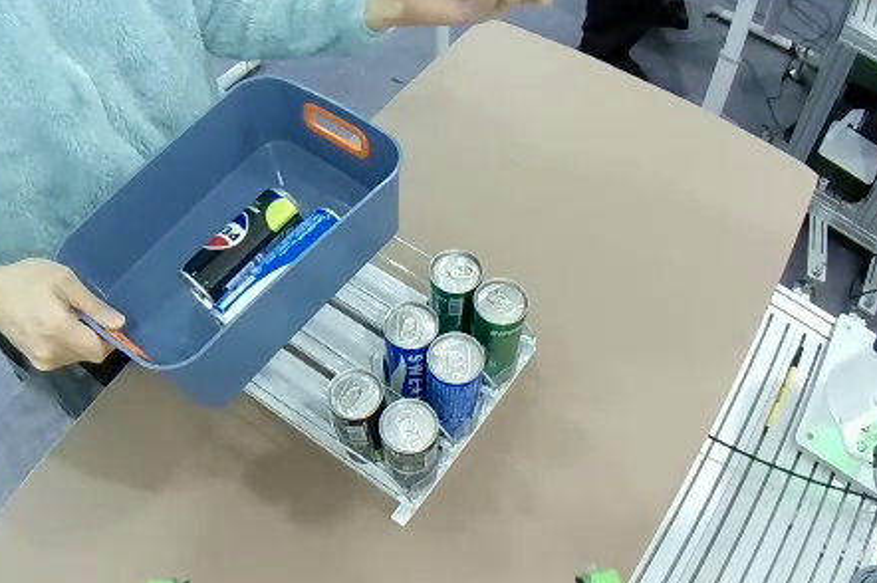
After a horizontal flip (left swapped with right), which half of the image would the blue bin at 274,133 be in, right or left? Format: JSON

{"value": "right"}

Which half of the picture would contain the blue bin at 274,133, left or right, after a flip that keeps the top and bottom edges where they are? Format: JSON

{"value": "right"}

